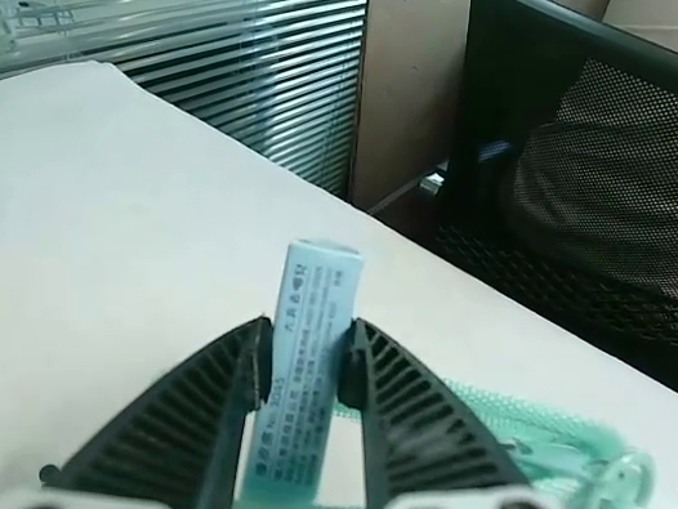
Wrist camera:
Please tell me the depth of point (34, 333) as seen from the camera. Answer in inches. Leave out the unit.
15.5
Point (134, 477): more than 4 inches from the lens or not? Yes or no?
No.
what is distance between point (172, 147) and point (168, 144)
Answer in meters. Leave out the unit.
0.007
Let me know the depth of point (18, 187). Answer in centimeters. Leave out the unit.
51.4
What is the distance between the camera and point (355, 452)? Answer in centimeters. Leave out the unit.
36.4
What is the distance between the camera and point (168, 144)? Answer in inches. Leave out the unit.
23.8
